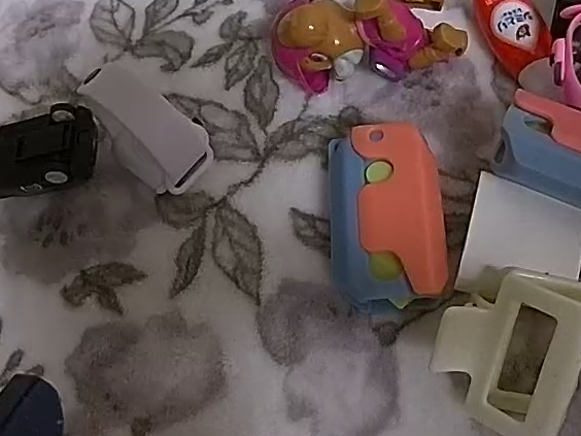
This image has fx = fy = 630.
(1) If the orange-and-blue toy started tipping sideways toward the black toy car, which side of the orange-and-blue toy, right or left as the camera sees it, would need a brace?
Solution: left
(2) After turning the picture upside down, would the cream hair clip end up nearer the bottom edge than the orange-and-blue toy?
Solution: no
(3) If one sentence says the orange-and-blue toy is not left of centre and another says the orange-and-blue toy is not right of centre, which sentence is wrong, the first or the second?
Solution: the second
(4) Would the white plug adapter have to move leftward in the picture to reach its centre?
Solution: yes
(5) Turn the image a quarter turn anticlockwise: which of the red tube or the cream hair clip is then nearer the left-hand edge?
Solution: the red tube
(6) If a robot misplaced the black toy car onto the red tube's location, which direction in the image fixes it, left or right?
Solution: left
